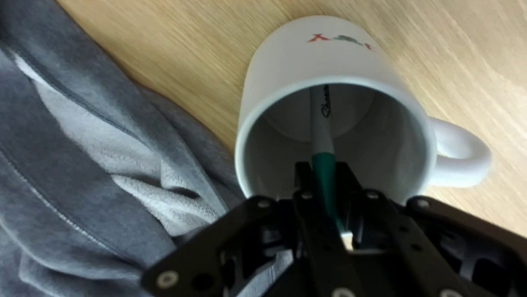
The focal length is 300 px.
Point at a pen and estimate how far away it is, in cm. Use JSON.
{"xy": [321, 124], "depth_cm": 17.2}
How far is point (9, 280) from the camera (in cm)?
22.9
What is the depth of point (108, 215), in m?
0.24
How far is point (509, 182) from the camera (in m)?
0.26
